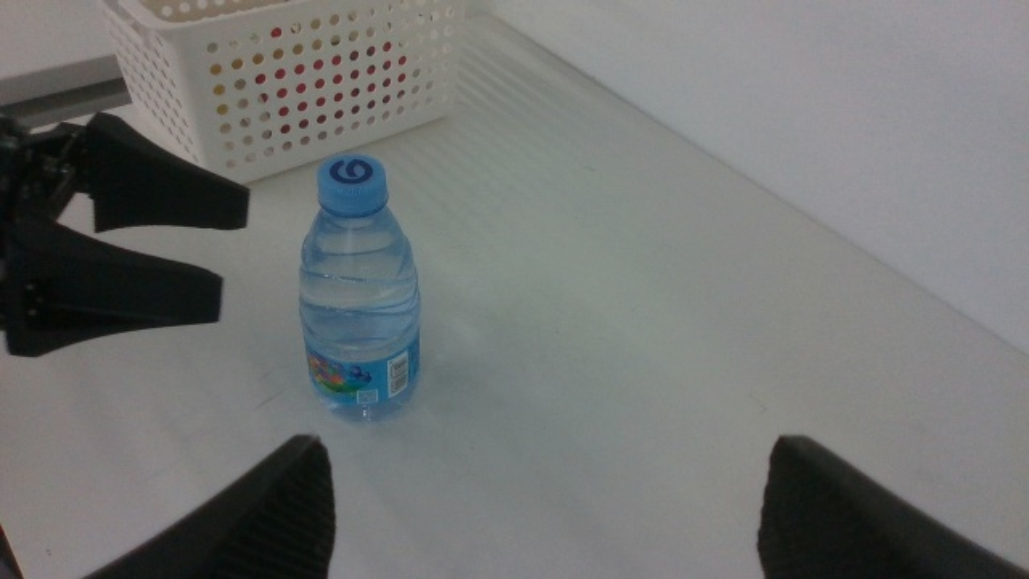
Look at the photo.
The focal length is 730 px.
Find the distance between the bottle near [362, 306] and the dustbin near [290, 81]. 266 mm
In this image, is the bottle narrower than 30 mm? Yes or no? no
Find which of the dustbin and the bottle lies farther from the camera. the dustbin
